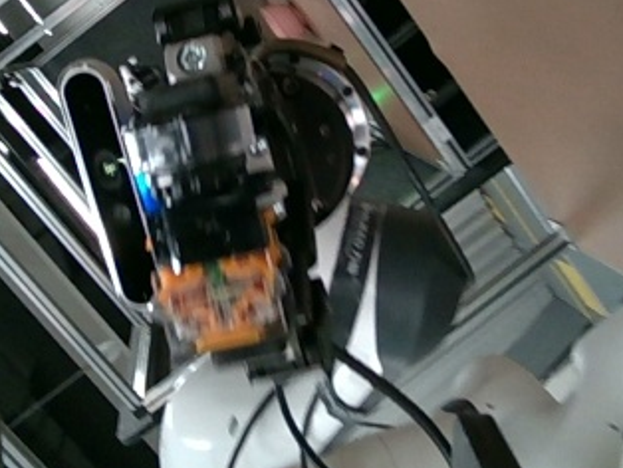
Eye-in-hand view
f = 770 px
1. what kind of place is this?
It looks like an indoor robot lab or work cell with metal-profile framing.
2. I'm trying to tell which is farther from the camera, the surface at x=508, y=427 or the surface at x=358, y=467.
The surface at x=508, y=427.
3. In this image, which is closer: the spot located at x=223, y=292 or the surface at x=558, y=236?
The spot located at x=223, y=292.
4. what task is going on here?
Not clear, no obvious task in view
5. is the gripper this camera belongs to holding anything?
Nothing can be seen held in it, though only a dark piece at the bottom edge might be part of it.
